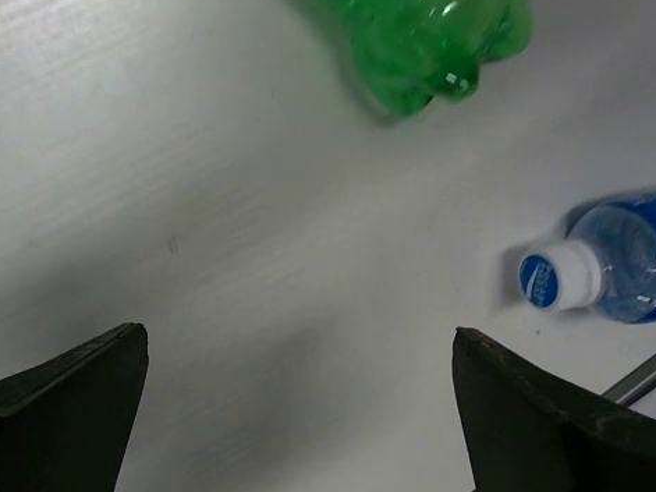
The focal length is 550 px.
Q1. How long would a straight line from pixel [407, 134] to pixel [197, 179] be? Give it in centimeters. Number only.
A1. 9.3

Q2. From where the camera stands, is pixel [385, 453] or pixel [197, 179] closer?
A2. pixel [197, 179]

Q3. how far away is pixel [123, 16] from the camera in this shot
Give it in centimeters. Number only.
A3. 18.5

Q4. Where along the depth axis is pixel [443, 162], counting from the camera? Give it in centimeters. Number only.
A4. 25.0

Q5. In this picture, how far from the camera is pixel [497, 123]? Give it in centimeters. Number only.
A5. 25.8

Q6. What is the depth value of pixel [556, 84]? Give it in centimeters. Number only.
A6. 26.8

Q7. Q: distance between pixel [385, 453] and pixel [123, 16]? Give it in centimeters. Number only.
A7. 22.2

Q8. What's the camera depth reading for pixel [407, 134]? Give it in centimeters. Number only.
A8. 23.9

